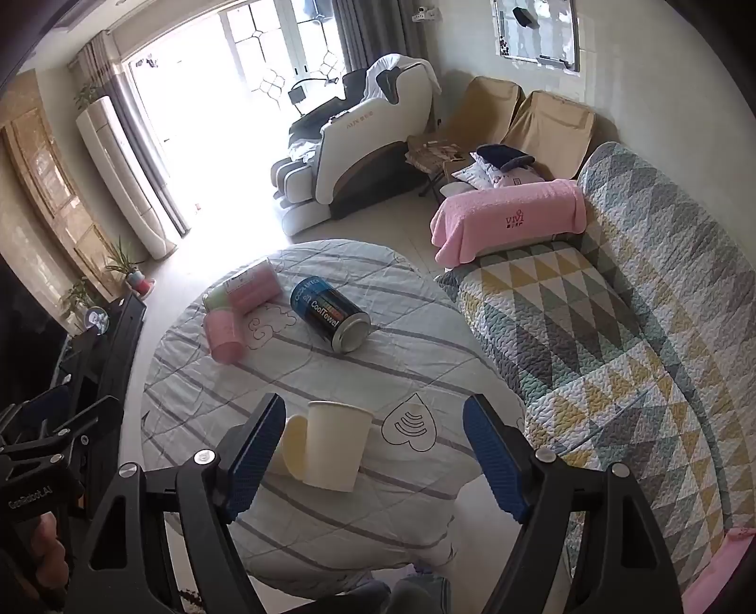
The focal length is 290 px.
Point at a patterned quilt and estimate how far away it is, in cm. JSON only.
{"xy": [623, 331], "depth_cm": 69.2}
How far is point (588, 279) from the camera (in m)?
0.826
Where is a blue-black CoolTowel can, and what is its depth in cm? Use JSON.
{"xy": [319, 303], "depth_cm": 38.1}
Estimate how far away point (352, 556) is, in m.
0.241
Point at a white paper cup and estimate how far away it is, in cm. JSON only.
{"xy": [337, 427], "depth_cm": 27.7}
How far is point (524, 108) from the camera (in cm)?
107.2
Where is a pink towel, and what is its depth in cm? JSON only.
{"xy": [471, 222], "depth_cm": 82.6}
